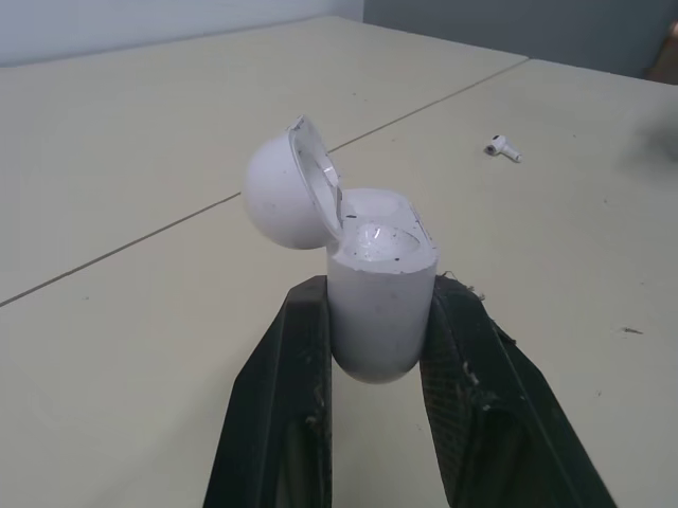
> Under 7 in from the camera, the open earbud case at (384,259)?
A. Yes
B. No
A. Yes
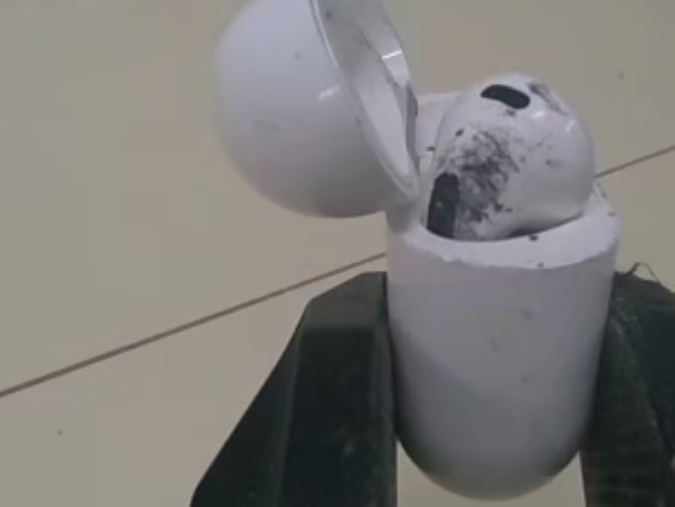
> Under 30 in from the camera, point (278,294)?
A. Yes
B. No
A. Yes
